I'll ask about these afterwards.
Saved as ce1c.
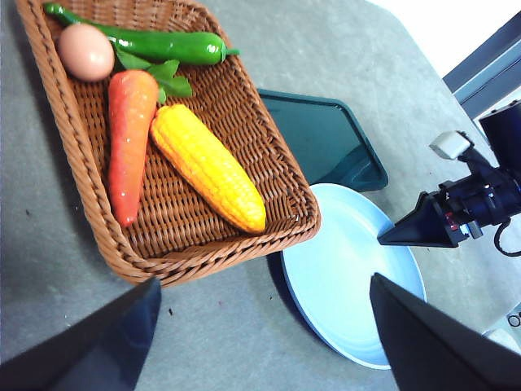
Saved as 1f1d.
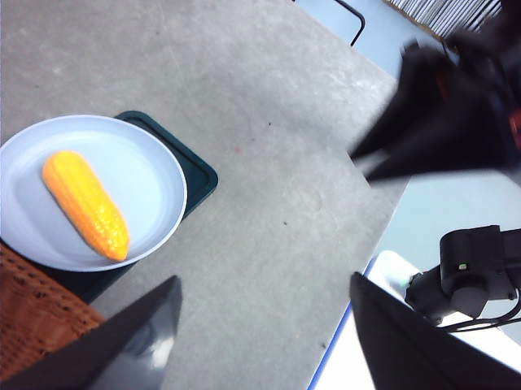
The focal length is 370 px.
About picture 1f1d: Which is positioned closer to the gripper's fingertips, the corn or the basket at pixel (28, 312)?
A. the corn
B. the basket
B. the basket
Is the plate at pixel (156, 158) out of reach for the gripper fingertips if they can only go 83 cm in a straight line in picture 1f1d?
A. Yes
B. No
B. No
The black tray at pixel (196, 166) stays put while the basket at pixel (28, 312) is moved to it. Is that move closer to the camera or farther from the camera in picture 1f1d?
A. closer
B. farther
B. farther
